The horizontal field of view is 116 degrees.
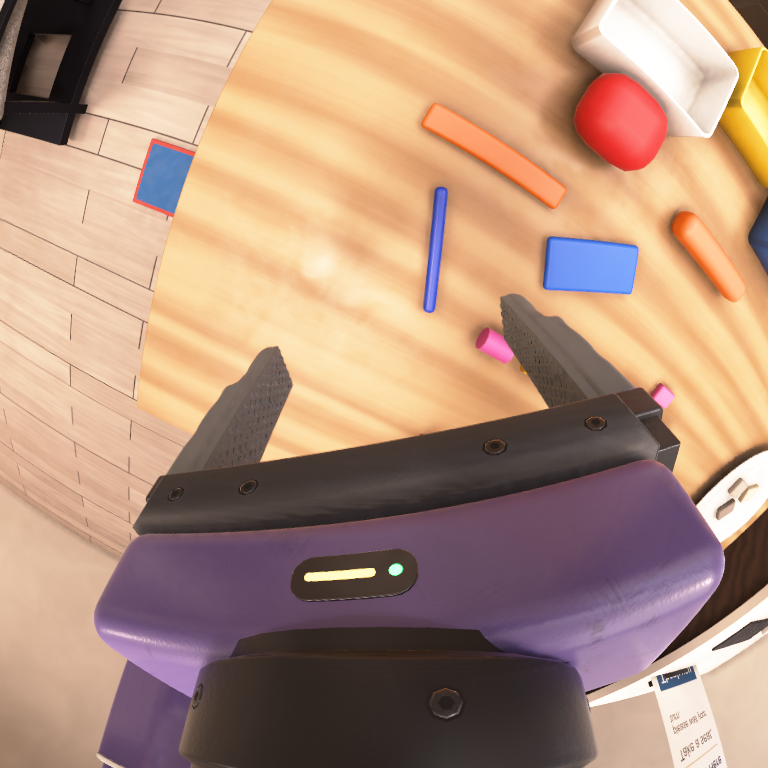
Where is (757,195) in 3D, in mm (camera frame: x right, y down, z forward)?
(380, -192, 216)

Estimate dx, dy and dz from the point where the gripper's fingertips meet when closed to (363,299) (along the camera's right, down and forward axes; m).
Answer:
(-0.020, -0.047, 0.113)

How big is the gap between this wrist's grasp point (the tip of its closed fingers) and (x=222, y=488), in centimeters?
12.3

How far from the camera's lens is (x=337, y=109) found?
22.1cm

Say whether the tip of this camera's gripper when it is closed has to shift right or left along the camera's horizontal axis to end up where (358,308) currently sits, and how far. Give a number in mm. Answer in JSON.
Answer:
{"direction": "left", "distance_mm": 24}

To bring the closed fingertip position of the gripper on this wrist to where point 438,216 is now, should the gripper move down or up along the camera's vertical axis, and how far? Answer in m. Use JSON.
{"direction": "up", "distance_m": 0.101}

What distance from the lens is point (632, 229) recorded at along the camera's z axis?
0.839ft

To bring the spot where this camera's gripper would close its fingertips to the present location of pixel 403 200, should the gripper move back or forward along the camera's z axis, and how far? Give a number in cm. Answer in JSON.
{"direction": "forward", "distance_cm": 7.2}

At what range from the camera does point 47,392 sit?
1.363 metres

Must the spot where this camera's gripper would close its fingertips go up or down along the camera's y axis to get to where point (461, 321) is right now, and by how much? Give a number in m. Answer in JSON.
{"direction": "up", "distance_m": 0.031}

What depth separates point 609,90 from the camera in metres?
0.168

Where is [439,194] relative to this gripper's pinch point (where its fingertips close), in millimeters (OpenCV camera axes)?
(36, -115, 62)

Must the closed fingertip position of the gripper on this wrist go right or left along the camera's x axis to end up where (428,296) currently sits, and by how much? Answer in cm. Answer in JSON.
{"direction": "right", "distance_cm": 3.1}

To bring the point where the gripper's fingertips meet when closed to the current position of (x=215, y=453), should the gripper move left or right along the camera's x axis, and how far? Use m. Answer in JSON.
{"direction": "left", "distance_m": 0.058}

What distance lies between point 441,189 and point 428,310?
95 millimetres

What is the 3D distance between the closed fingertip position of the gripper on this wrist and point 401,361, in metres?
0.142

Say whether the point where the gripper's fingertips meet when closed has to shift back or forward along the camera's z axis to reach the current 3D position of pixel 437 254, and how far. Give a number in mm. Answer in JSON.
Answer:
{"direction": "forward", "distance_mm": 86}

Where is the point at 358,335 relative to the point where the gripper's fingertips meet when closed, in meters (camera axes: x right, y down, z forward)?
(-0.025, -0.020, 0.130)
